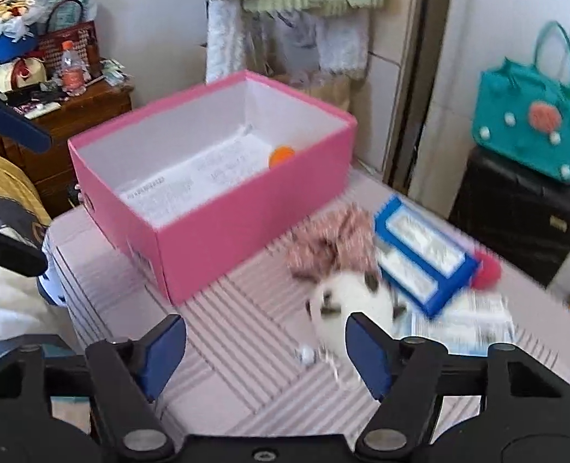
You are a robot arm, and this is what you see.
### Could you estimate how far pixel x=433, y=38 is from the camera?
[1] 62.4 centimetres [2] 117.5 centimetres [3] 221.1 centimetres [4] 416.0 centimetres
2

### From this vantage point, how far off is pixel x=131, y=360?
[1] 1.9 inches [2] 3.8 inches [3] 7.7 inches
2

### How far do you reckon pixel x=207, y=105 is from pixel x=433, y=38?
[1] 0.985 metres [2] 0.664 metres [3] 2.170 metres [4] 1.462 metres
1

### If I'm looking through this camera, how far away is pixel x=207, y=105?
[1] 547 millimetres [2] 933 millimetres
1

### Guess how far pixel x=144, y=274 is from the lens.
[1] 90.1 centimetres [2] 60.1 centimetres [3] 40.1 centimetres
3

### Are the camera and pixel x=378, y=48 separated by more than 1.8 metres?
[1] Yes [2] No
2

